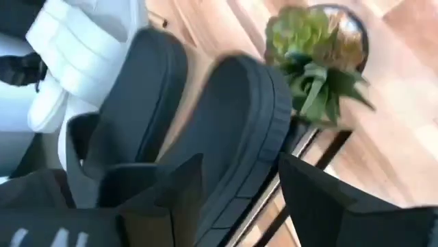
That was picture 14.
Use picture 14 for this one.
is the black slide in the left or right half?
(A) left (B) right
A
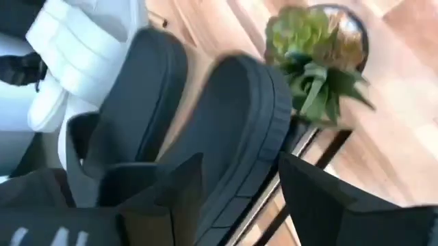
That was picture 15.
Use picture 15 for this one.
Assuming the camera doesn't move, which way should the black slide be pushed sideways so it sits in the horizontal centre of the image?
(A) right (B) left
A
